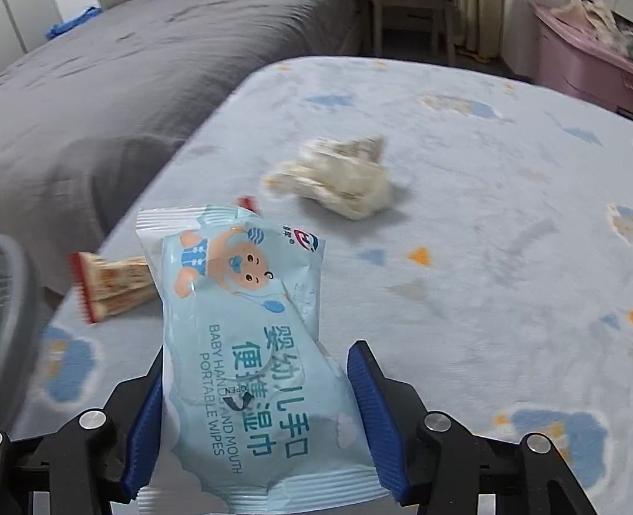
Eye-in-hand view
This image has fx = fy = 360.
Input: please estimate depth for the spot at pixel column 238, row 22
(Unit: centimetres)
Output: 58.2
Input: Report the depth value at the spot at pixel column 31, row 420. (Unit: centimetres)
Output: 15.3
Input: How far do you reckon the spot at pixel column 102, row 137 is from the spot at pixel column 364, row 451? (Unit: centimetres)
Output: 37.2
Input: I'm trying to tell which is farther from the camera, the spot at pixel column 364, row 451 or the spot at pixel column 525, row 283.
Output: spot at pixel column 525, row 283
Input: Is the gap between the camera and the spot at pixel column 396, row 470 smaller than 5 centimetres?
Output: no
